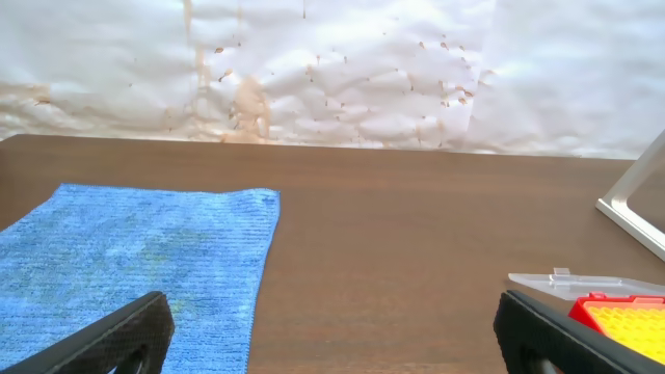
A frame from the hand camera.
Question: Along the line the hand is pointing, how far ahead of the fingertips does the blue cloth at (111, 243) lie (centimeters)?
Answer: To be level with the blue cloth at (111, 243), the gripper must still advance 20.9 cm.

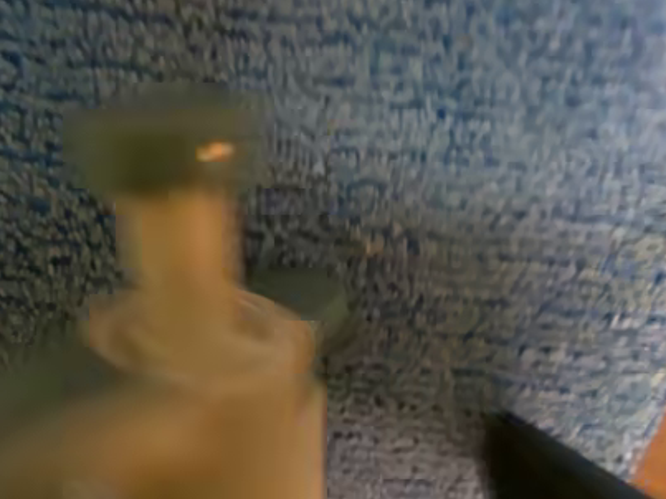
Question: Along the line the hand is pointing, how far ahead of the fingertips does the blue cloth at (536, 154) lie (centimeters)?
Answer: To be level with the blue cloth at (536, 154), the gripper must still advance 0.7 cm.

